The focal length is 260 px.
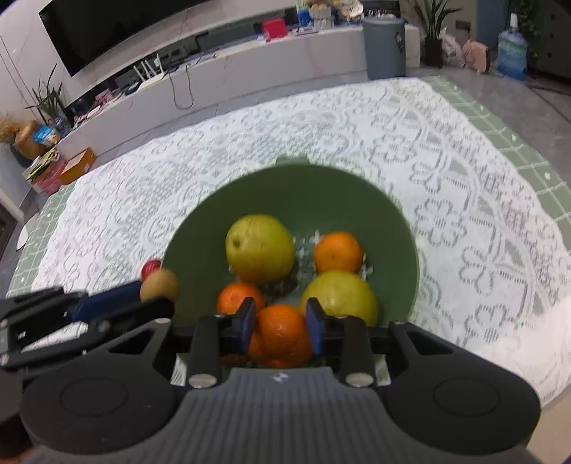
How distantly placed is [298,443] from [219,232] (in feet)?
0.754

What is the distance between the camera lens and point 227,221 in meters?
0.254

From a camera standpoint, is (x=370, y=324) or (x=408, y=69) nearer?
(x=370, y=324)

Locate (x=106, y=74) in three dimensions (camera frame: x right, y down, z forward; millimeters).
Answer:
(-1302, -1233, 1384)

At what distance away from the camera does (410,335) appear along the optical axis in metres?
0.082

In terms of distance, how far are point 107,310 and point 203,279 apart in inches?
4.22

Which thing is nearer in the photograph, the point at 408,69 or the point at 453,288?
the point at 453,288

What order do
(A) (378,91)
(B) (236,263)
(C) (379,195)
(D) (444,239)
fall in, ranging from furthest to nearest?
1. (A) (378,91)
2. (D) (444,239)
3. (B) (236,263)
4. (C) (379,195)

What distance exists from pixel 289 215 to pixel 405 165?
178mm

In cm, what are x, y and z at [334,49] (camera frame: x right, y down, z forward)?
(32.7, -116.3, 130.1)

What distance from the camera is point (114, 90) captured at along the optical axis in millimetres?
1542

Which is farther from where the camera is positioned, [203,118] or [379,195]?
[203,118]

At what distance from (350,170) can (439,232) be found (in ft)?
0.458

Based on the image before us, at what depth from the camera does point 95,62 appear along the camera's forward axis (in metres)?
1.267

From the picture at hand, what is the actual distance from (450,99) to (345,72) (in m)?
1.302

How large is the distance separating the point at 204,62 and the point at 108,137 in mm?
907

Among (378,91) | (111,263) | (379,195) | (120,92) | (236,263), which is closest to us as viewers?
(379,195)

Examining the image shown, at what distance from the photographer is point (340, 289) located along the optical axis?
0.601 ft

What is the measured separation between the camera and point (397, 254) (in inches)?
7.36

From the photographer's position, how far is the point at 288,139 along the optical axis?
16.01 inches

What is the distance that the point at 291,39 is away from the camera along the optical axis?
1.248m

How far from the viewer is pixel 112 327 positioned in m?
0.109

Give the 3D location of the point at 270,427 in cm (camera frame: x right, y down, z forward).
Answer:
(-0.2, 3.3, 3.9)
